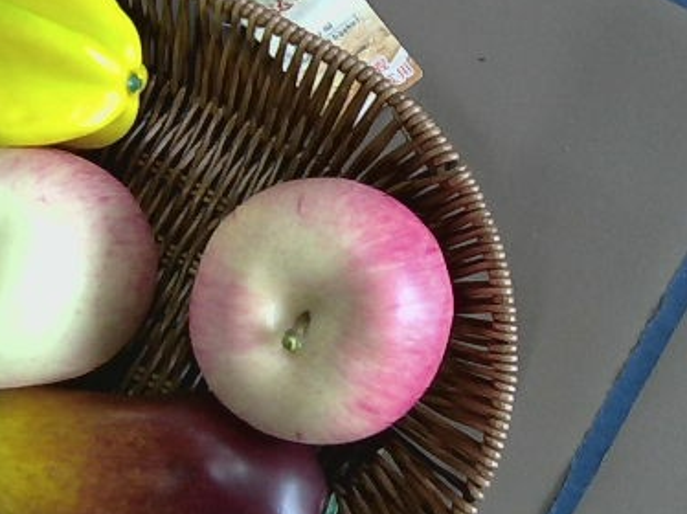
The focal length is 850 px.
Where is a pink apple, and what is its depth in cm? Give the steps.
Pixel: (320, 318)
Edges: (279, 436), (363, 184)
Span in pixels = sqrt((363 - 279)^2 + (436 - 184)^2) = 266 px
Actual span ≈ 7.9 cm
Distance = focal length * actual span / span in pixels = 850 * 7.9 / 266 = 25.2 cm
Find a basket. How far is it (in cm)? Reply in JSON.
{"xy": [254, 105], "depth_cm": 31.5}
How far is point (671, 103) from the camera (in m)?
0.322
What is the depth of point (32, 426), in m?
0.269
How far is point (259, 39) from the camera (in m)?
0.292
